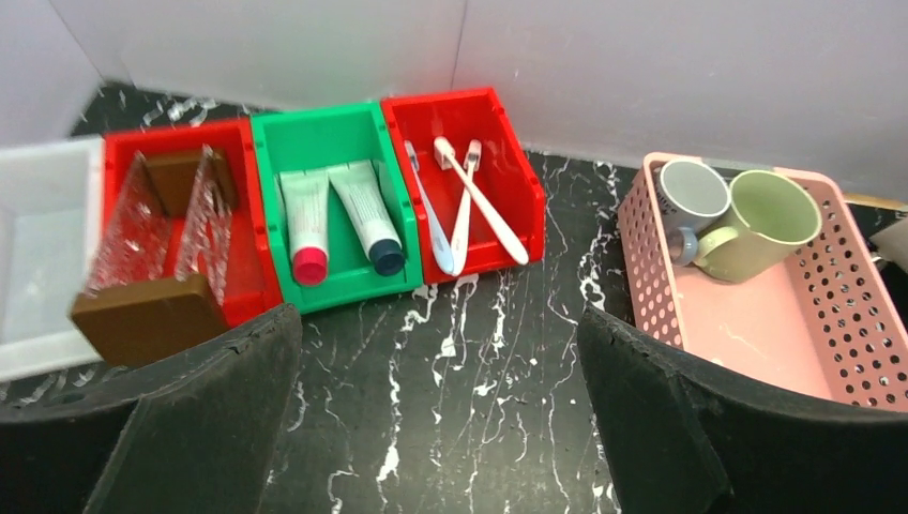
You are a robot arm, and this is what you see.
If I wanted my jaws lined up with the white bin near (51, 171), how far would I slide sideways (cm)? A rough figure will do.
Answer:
Left by 34 cm.
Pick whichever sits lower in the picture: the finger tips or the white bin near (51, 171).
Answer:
The finger tips.
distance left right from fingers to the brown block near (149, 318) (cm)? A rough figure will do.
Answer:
Left by 19 cm.
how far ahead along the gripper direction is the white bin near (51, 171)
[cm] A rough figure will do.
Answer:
23 cm.
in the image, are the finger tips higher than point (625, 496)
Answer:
Yes.
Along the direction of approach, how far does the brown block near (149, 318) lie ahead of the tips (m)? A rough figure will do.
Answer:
0.08 m.
